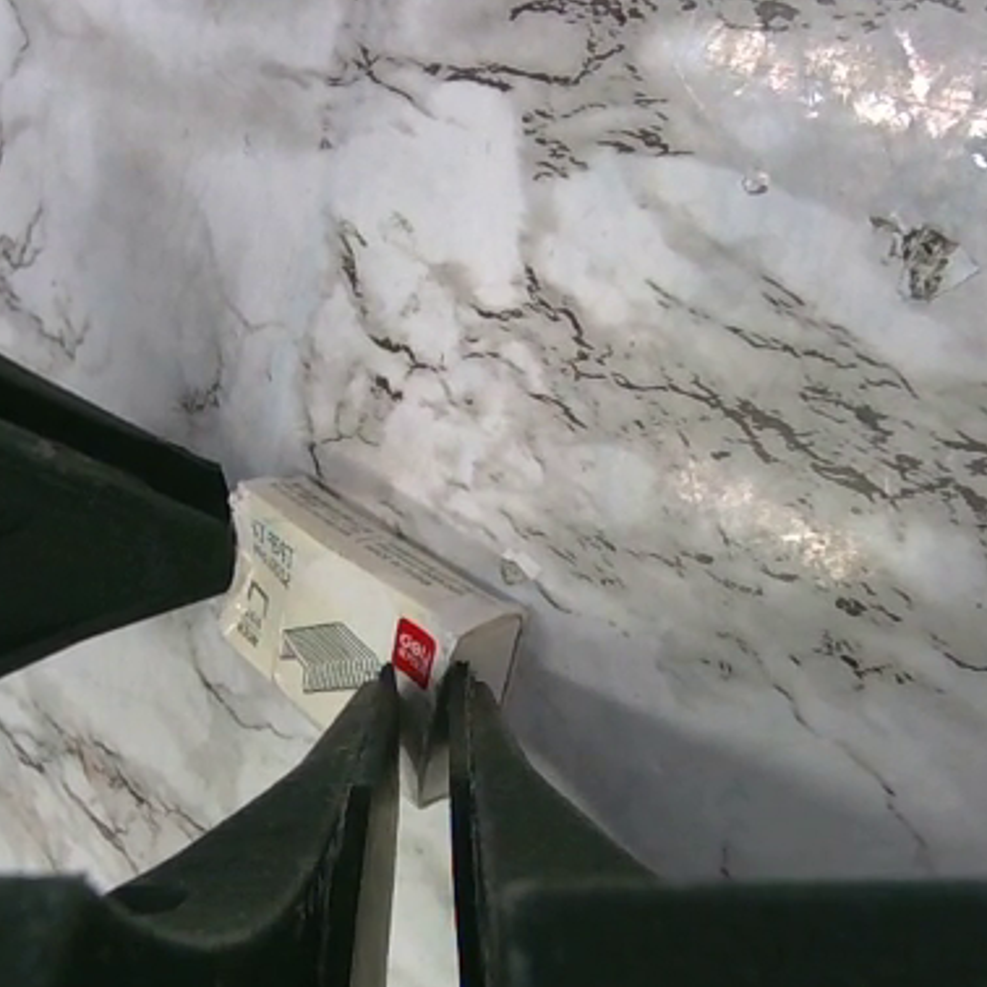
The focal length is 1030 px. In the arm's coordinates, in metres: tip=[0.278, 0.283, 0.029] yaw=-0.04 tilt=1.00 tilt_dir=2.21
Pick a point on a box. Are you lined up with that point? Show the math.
Box: pixel (335, 599)
Going straight down, the gripper lands at: (424, 707)
Gap right in the picture: about -0.019 m
Gap up in the picture: about 0.013 m
Picture right, in the arm's axes = (cos(yaw), sin(yaw)) = (cos(-0.04), sin(-0.04)) = (0.999, -0.040)
Picture up, in the arm's axes = (-sin(yaw), cos(yaw)) = (0.040, 0.999)
Move = gap right * picture right + gap up * picture up = -0.019 * (0.999, -0.040) + 0.013 * (0.040, 0.999) = (-0.018, 0.014) m
New position = tip + move = (0.278, 0.283) + (-0.018, 0.014) = (0.260, 0.297) m
Length of the move = sqrt((-0.018)^2 + 0.014^2) = 0.023 m
Lined up (within 0.02 m)? 0.023 >= 0.02, so no
